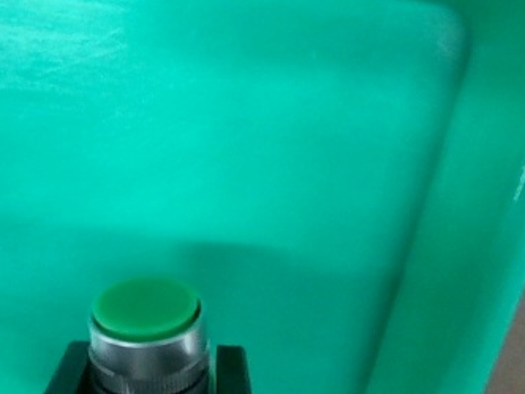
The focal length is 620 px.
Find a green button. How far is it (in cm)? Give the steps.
Position in the image: (147, 309)
Endpoints: (94, 310), (198, 310)
Apparent size = 198 - 94 = 104 px
Actual size ~ 2.4 cm
Depth = focal length * actual size / apparent size = 620 * 2.4 / 104 = 14.3 cm
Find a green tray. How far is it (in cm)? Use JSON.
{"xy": [7, 71], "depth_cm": 16.5}
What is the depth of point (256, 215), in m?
0.174
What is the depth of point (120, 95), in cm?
16.5
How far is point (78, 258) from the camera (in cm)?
18.3
